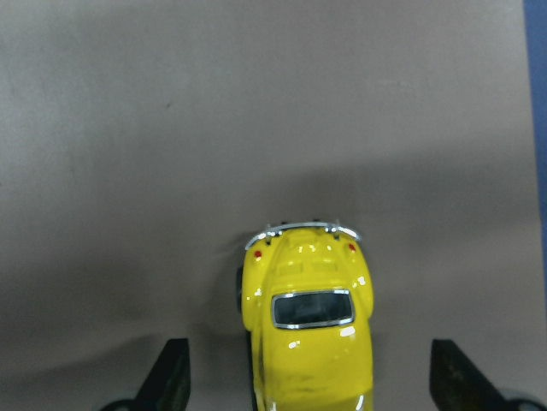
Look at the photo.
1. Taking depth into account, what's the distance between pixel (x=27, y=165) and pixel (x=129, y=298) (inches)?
2.4 inches
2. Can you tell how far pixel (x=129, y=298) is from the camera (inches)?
6.0 inches
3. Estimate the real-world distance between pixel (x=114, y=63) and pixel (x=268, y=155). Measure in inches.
2.5 inches
